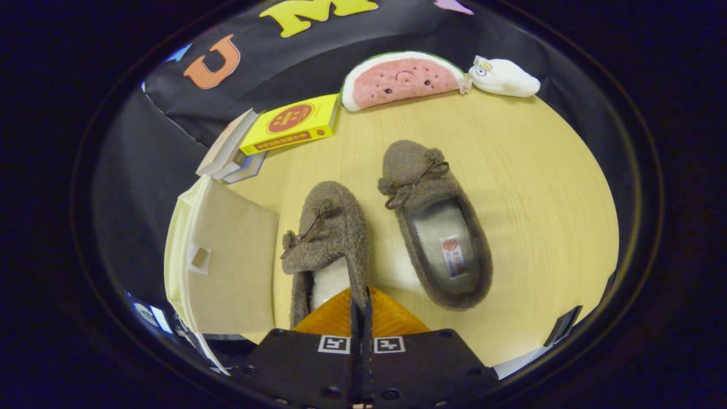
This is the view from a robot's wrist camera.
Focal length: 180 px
| the yellow book at (x=292, y=122) depth value | 14.5 inches |
| estimated depth of the watermelon plush at (x=400, y=79) | 11.4 inches |
| closer: the surface at (x=475, y=171) or the surface at (x=401, y=276) | The surface at (x=401, y=276) |
| camera depth of the surface at (x=473, y=87) | 12.6 inches |
